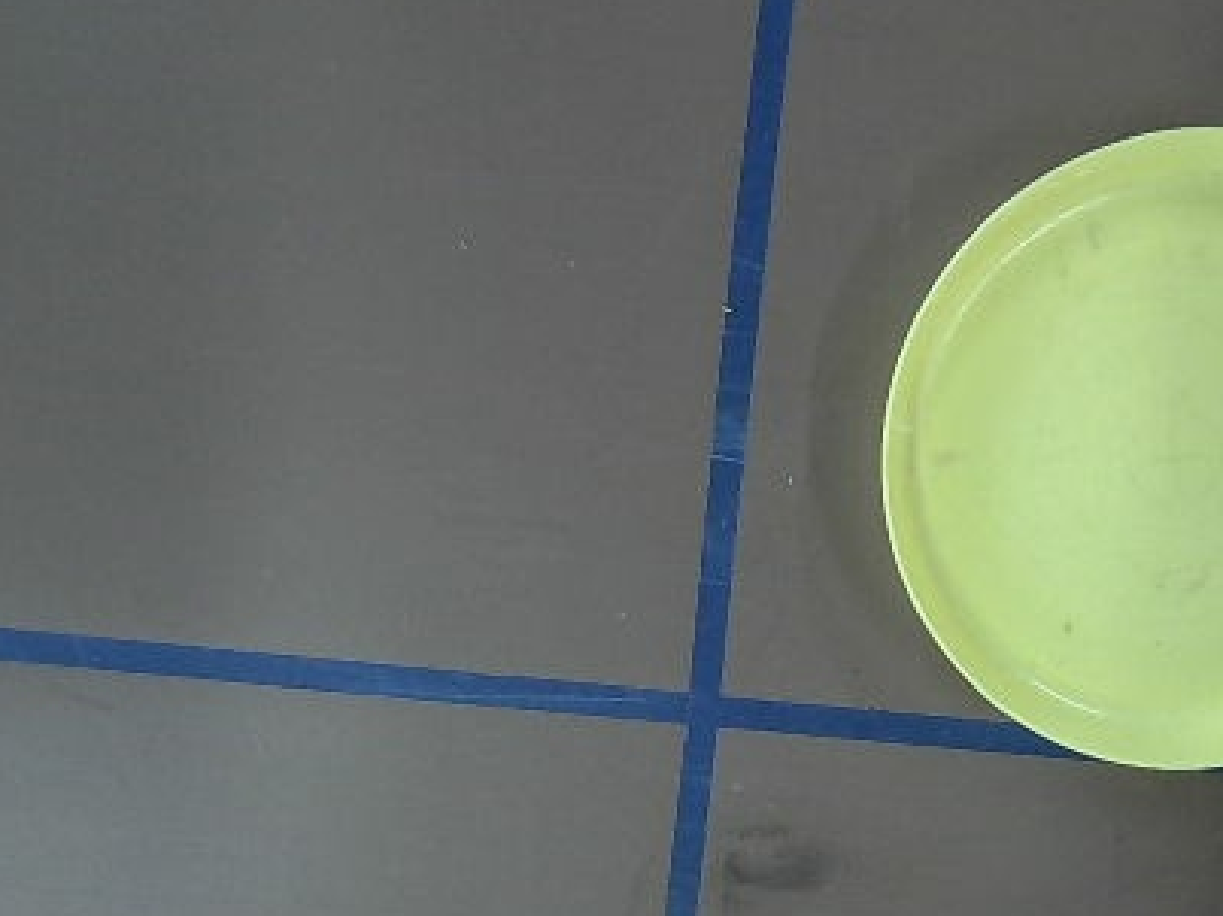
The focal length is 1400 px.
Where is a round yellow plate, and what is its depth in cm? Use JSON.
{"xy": [1197, 417], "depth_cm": 42.1}
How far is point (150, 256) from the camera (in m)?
0.405
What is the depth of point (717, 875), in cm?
43.9
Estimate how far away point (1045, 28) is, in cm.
40.5
